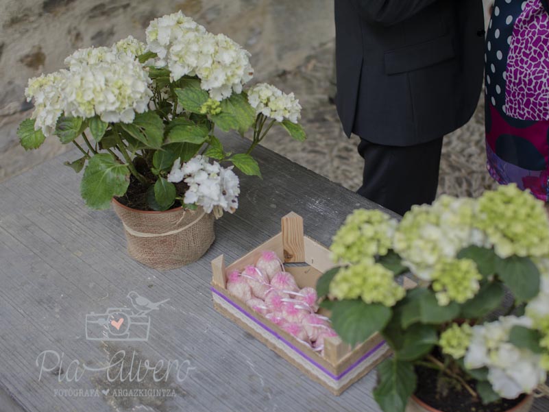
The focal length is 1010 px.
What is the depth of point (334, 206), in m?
1.797
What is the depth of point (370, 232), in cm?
121.6
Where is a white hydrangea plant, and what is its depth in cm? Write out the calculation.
Pixel: (157, 116)
Opposite edges: (26, 120), (299, 116)
Apparent span = sqrt((299 - 26)**2 + (120 - 116)**2) = 273 px
Real span ~ 41.7 cm
Depth = focal length * real span / apparent span = 1010 * 41.7 / 273 = 154.3 cm
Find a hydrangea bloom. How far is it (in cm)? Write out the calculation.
Pixel: (92, 88)
Opposite edges: (28, 99), (147, 75)
Apparent span = sqrt((147 - 28)**2 + (99 - 75)**2) = 121 px
Real span ~ 17.5 cm
Depth = focal length * real span / apparent span = 1010 * 17.5 / 121 = 146.1 cm
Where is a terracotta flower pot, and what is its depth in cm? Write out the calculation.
Pixel: (166, 236)
Opposite edges: (124, 229), (213, 240)
Apparent span = sqrt((213 - 124)**2 + (240 - 229)**2) = 90 px
Real span ~ 14.5 cm
Depth = focal length * real span / apparent span = 1010 * 14.5 / 90 = 162.7 cm
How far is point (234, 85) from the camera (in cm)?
153.4
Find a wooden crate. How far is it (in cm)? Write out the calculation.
Pixel: (282, 341)
Opposite edges: (250, 252), (353, 382)
Apparent span = sqrt((353 - 250)**2 + (382 - 252)**2) = 166 px
Real span ~ 24.7 cm
Depth = focal length * real span / apparent span = 1010 * 24.7 / 166 = 150.3 cm
